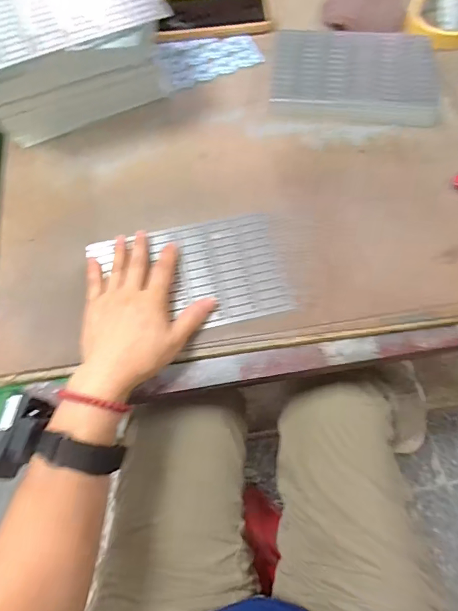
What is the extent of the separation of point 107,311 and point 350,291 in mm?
235

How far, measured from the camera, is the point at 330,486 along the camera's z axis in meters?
0.42

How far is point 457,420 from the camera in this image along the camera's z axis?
3.535ft

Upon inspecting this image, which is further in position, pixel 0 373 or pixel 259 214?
pixel 259 214

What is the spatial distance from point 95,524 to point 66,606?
0.180 ft

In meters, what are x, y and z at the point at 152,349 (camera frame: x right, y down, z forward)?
(-0.067, 0.038, 0.364)

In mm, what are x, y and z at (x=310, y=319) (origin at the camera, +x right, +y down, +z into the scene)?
(78, 14, 403)

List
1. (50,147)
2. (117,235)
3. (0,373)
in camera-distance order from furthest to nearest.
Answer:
(50,147) > (117,235) > (0,373)

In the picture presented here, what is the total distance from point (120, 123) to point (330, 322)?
351 millimetres

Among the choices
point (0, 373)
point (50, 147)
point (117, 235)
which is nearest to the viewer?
point (0, 373)

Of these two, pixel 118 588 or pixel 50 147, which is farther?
pixel 50 147

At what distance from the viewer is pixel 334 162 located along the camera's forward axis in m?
0.47

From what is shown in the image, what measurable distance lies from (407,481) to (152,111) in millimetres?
1005

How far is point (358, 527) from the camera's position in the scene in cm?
40.9

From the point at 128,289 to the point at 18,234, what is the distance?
0.15 meters

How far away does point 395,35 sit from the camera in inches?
20.55

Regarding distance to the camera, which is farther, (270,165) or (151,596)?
(270,165)

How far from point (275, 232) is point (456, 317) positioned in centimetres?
19.7

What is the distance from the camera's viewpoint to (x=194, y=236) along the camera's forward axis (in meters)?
0.44

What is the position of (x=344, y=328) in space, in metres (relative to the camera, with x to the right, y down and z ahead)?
(0.111, 0.022, 0.401)

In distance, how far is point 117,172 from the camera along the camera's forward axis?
1.583 ft

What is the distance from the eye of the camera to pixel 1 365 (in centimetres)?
39.4

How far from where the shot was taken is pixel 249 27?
1.857ft
